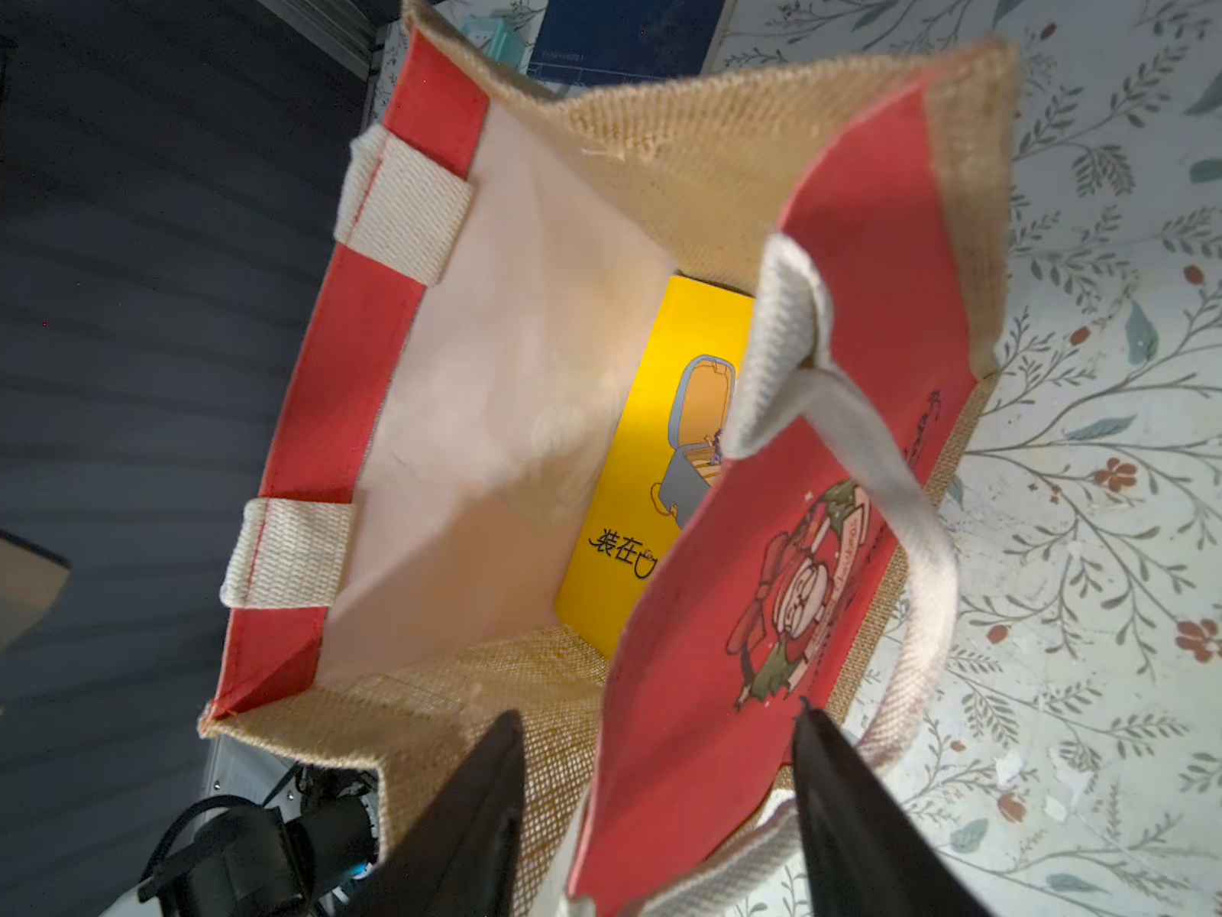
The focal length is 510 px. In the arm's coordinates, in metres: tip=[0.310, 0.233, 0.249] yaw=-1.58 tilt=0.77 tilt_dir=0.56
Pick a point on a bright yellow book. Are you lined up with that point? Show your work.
Bright yellow book: pixel (664, 445)
Where the gripper would land if lowered straight down: (858, 605)
Gap right in the picture: about -0.090 m
Gap up in the picture: about 0.084 m
Picture right, in the arm's axes = (cos(yaw), sin(yaw)) = (cos(-1.58), sin(-1.58)) = (-0.009, -1.000)
Picture up, in the arm's axes = (-sin(yaw), cos(yaw)) = (1.000, -0.009)
Move = gap right * picture right + gap up * picture up = -0.090 * (-0.009, -1.000) + 0.084 * (1.000, -0.009) = (0.085, 0.089) m
Target = tip + move = (0.310, 0.233) + (0.085, 0.089) = (0.395, 0.322) m
Distance to move = sqrt(0.085^2 + 0.089^2) = 0.123 m
Lined up (within 0.02 m)? 0.123 >= 0.02, so no
